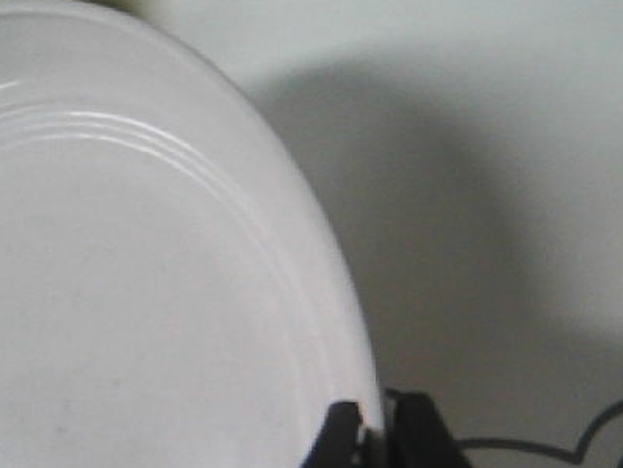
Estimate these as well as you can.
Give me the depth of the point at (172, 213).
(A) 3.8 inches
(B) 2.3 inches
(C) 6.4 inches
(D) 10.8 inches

C

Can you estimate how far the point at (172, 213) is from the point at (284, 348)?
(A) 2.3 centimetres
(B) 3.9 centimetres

B

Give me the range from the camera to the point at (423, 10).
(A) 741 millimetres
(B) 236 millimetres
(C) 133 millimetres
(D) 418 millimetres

B

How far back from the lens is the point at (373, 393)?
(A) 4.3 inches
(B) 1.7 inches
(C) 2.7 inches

A

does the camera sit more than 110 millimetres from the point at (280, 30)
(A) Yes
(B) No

A

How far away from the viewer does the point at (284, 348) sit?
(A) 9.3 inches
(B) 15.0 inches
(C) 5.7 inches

C

